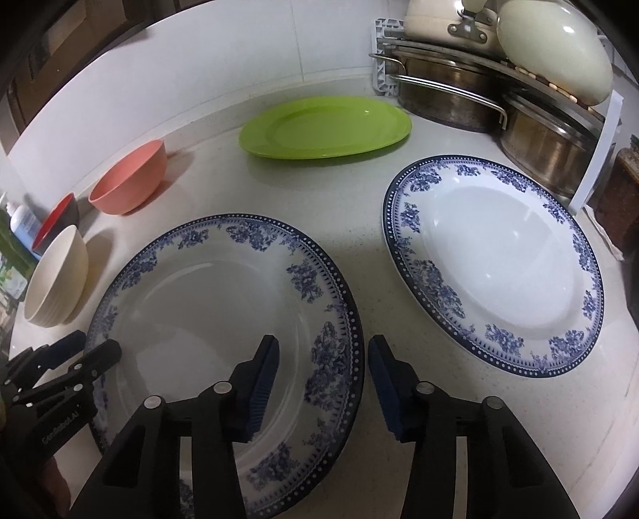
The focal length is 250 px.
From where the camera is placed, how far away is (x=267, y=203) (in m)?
0.21

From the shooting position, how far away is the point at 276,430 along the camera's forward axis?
0.10m

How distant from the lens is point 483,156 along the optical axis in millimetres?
234

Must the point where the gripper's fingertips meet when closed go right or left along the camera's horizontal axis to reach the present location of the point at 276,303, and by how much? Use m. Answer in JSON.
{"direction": "left", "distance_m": 0.029}

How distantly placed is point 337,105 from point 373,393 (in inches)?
15.06

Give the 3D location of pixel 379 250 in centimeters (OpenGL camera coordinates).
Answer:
(3.9, 1.7, -16.7)

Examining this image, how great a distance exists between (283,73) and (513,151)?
1.213 ft

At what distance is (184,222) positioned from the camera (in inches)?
8.38

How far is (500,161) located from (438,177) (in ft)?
0.46

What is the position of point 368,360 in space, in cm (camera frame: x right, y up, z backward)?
(2.4, -4.5, -12.2)

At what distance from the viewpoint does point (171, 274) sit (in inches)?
6.69

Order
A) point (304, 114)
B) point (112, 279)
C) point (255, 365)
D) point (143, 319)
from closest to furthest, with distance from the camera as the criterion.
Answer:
point (255, 365) < point (143, 319) < point (112, 279) < point (304, 114)

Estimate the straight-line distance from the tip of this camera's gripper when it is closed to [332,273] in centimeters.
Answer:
4.0

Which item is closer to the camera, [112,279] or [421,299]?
[421,299]

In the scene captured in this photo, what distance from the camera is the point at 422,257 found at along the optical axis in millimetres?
149

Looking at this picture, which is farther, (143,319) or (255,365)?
(143,319)

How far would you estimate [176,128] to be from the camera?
296mm

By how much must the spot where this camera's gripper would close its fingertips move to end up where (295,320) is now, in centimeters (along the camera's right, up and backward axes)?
(-1.7, 1.1, -0.8)

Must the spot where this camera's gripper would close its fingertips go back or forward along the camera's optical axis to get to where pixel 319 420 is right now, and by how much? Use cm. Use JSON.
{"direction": "back", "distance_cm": 2.8}

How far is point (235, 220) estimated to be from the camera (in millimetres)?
181

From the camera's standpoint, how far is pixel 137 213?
9.56 inches

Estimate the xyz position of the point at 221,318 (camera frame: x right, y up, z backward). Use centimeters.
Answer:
(-6.5, -2.8, -14.7)

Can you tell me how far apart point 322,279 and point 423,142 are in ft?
0.77

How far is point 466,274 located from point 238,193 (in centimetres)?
21.3

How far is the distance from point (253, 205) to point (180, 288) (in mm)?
98

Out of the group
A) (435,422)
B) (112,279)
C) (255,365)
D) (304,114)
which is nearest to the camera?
(435,422)

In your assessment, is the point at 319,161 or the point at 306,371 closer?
the point at 306,371
